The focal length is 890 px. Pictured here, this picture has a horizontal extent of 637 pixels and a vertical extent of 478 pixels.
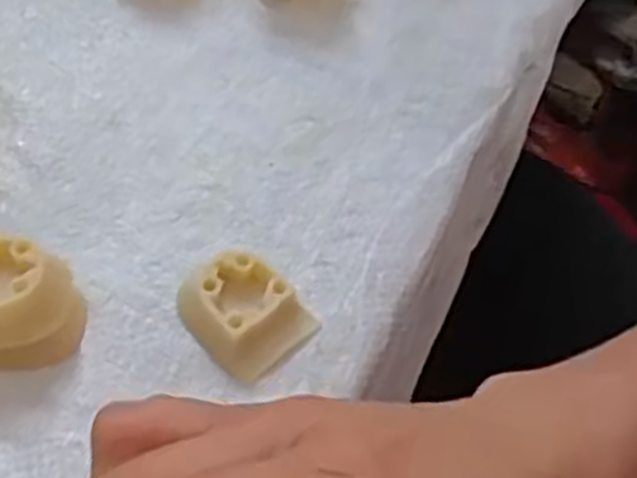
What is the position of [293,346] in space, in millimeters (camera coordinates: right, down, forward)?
(-10, 38, 321)

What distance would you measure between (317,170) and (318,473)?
203mm

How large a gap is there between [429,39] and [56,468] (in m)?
0.263

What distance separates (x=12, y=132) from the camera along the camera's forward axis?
36.1 cm

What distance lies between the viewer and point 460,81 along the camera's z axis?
41.9 cm

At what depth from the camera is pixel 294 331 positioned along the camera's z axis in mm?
324

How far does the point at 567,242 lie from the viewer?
763mm

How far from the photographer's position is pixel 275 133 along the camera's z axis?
384 millimetres

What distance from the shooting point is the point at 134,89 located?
15.25 inches

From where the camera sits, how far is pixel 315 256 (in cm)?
34.9

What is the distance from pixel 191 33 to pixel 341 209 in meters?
0.123

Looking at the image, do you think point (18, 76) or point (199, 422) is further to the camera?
point (18, 76)

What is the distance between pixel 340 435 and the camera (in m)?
0.193

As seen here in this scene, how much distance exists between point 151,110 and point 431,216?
12.7 cm

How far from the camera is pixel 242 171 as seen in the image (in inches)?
14.52

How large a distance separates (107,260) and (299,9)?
176 millimetres

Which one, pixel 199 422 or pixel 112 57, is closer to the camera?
pixel 199 422

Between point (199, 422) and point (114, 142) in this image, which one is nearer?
point (199, 422)

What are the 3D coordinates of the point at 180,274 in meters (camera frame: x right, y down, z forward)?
(-0.052, 0.013, 0.333)

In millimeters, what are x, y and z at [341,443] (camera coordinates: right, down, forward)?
(4, 42, 191)

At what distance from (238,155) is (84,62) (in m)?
0.088
